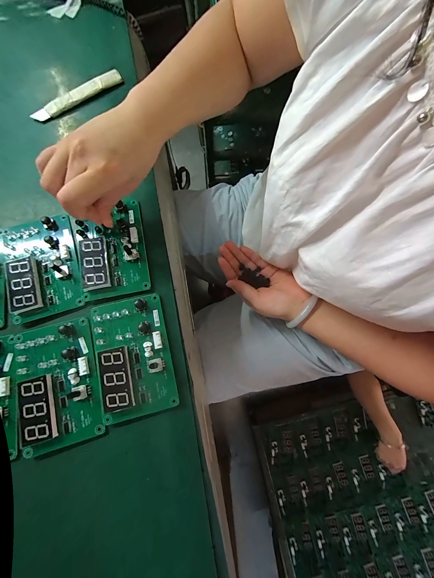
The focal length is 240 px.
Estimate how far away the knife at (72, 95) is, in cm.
33.7
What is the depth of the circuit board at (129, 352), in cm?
25.0
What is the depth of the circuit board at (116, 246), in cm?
27.9
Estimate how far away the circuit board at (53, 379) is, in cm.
24.2
